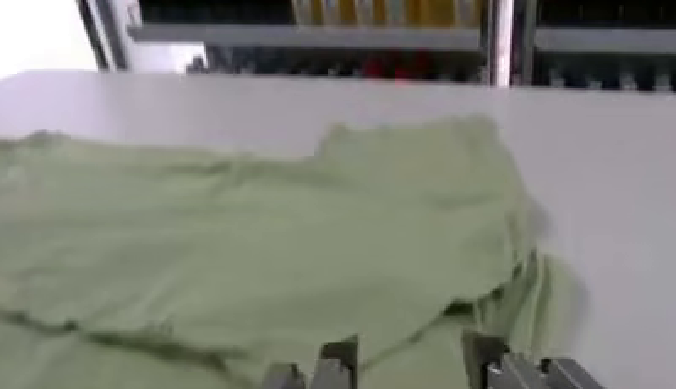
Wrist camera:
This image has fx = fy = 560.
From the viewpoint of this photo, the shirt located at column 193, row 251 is 42.2 centimetres away.
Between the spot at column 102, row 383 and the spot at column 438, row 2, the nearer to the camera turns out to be the spot at column 102, row 383.
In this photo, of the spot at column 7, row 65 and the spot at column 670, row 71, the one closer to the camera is the spot at column 670, row 71.
